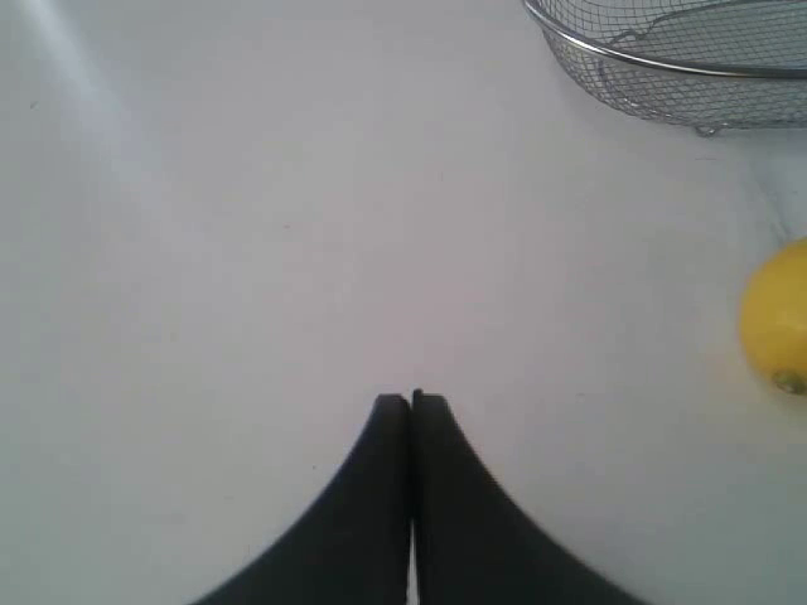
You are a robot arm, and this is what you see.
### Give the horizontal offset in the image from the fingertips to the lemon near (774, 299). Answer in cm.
right by 12.2

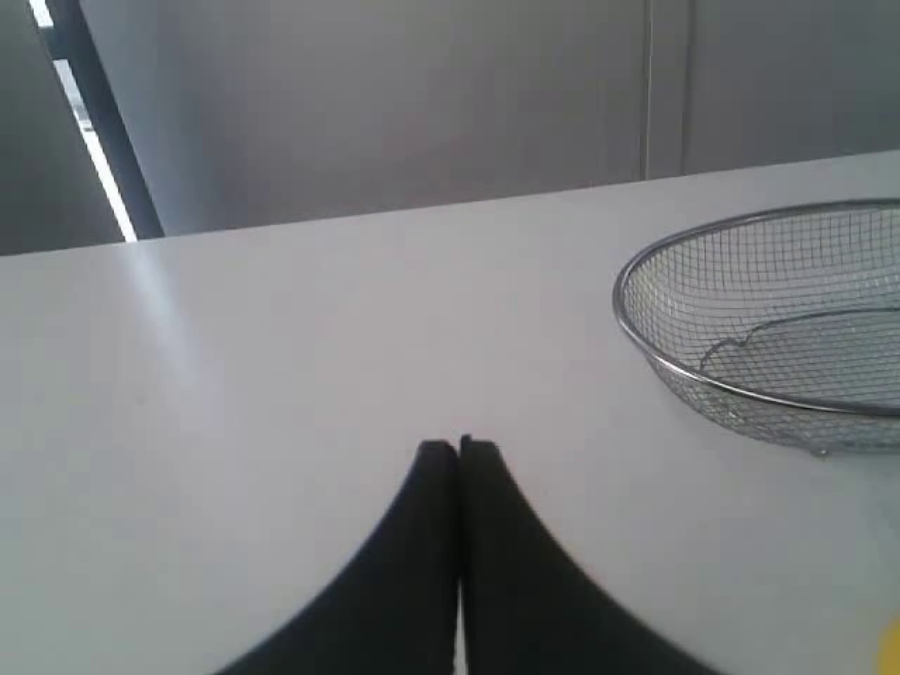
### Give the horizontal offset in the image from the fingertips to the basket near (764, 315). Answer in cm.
right by 21.6

